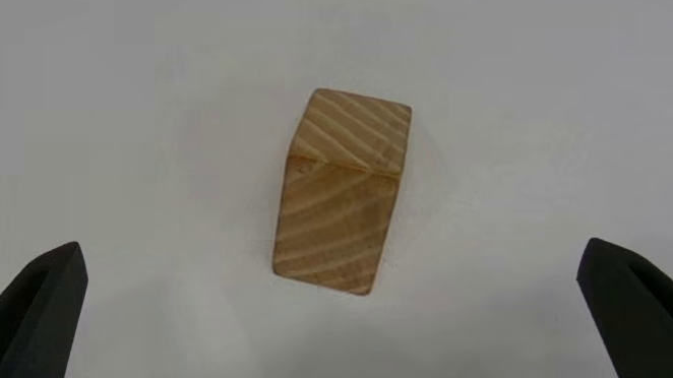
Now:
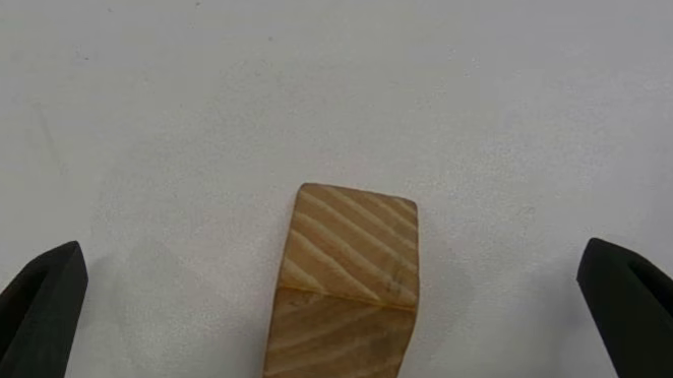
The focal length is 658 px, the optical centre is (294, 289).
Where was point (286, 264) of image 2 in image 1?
[296, 140]
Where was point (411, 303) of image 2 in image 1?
[395, 173]
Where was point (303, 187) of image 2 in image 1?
[316, 91]
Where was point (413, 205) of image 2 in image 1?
[408, 109]
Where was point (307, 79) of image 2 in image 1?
[324, 2]
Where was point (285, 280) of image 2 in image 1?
[294, 152]
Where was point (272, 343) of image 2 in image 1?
[284, 210]
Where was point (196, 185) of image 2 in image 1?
[228, 87]
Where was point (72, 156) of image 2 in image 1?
[127, 60]
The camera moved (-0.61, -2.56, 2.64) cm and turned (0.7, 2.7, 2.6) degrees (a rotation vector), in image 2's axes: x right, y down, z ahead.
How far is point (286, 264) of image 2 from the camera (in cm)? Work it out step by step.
Same point in image 1: (296, 140)
Lens distortion: small
With the camera's turn undone = (296, 140) rotated by (-0.7, -2.7, -2.6) degrees = (258, 149)
Disparity in y = 149 - 264 = -115 px
Pixels from centre = 149 - 289 = -140 px
Depth = (focal length * move down - pixels from centre * move ahead) / disparity = (658 * (-2.56) - (-140) * 2.64) / (-115) = (-1684.48 - (-369.6)) / (-115) = -1314.88 / (-115) = 11.4 cm
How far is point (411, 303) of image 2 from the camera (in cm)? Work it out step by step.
Same point in image 1: (395, 173)
Lens distortion: small
With the camera's turn undone = (395, 173) rotated by (-0.7, -2.7, -2.6) degrees = (358, 178)
Disparity in y = 178 - 303 = -125 px
Pixels from centre = 178 - 289 = -111 px
Depth = (focal length * move down - pixels from centre * move ahead) / disparity = (658 * (-2.56) - (-111) * 2.64) / (-125) = (-1684.48 - (-293.04)) / (-125) = -1391.44 / (-125) = 11.1 cm
